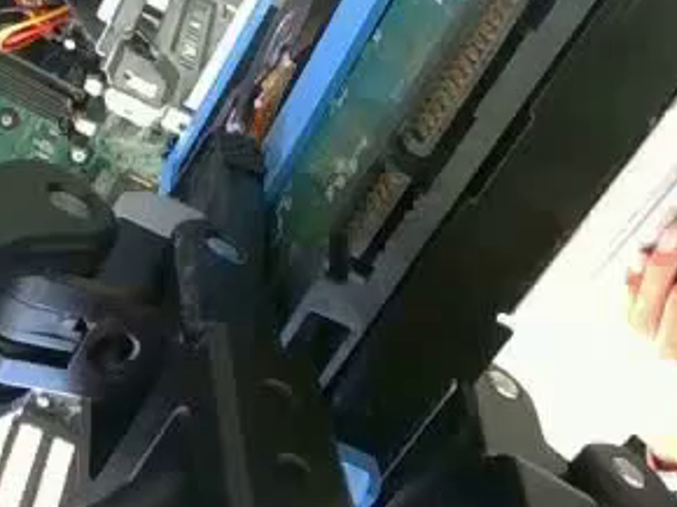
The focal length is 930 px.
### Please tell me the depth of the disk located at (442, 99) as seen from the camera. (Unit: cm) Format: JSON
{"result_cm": 10.8}

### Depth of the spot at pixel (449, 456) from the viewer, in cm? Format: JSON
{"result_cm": 11.4}

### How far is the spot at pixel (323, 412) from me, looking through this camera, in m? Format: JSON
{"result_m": 0.090}

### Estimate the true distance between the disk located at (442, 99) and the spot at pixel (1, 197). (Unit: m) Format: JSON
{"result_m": 0.051}

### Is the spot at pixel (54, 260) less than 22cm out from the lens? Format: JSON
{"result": true}

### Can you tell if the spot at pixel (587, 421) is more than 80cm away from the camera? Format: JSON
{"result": false}

